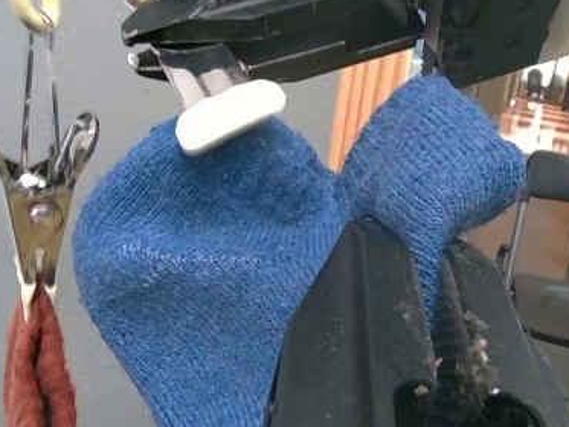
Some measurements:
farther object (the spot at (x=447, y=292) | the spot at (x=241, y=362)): the spot at (x=241, y=362)
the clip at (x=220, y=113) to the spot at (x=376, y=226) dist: 5 cm
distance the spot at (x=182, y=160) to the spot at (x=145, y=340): 3 cm
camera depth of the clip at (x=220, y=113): 12 cm
